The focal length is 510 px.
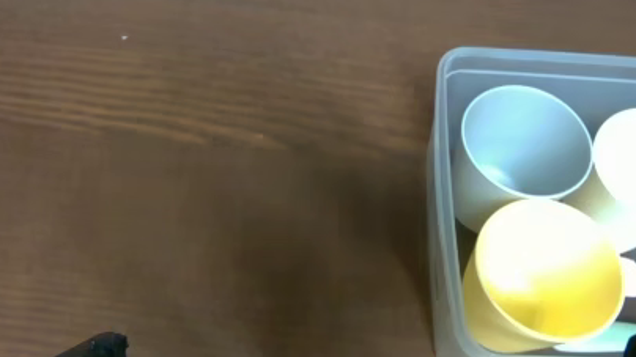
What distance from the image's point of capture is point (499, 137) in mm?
331

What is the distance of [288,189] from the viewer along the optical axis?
367 mm

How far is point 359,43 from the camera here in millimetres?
432

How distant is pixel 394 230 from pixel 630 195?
0.488 ft

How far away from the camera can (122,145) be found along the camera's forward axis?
383 mm

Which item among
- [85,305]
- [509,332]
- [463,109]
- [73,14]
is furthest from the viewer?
[73,14]

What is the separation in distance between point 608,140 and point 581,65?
0.049 meters

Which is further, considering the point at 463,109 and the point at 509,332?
the point at 463,109

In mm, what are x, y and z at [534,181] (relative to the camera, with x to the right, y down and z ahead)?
(149, 2, 339)

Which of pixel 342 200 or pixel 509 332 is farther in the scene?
pixel 342 200

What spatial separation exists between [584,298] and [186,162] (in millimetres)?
274

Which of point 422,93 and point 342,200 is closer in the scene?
point 342,200

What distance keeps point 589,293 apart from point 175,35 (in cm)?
36.2

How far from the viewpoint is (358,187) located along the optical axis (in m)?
0.367

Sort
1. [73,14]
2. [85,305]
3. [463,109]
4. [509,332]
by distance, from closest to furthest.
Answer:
[509,332]
[463,109]
[85,305]
[73,14]

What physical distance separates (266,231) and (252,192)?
0.032m

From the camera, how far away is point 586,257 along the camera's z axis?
0.854 ft

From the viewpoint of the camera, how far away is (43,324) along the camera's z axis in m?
0.323

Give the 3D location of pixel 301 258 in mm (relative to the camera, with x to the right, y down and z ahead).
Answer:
(-10, 53, 342)

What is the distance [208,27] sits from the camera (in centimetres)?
43.9

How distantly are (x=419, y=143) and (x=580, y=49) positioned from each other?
0.183 metres

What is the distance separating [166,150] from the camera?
1.251 ft

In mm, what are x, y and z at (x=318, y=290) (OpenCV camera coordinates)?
(1, 72, 331)
